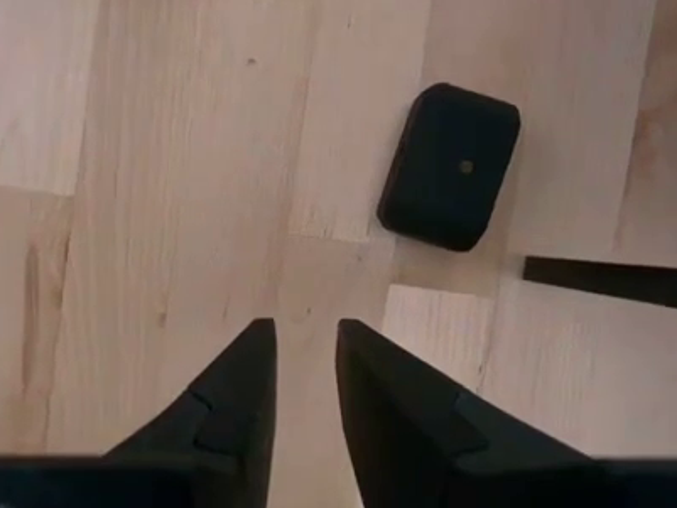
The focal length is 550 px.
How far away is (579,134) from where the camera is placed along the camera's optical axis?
0.833ft

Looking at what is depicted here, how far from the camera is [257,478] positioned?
7.2 cm

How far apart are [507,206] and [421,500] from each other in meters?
0.20

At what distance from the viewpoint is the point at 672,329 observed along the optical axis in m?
0.26

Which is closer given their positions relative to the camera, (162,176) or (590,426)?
(162,176)

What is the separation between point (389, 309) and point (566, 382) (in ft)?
0.28

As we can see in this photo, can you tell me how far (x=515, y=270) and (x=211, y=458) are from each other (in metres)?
0.22

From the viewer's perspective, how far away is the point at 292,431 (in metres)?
0.24

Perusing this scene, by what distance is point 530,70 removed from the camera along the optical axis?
24.9 cm

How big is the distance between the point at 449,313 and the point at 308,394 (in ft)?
0.24

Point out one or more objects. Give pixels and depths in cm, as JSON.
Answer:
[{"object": "small black block", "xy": [446, 166], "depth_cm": 22.2}]

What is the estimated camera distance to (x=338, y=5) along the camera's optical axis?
0.776 feet

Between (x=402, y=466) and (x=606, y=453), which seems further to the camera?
(x=606, y=453)

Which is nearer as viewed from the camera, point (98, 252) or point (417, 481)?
point (417, 481)

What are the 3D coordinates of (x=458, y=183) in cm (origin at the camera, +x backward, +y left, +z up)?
(-22.2, -4.6, 2.8)

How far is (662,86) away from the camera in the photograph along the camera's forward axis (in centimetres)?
25.8

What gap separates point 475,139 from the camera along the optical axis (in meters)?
0.22

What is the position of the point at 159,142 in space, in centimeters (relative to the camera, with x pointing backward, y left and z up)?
(-22.8, 7.9, 4.9)
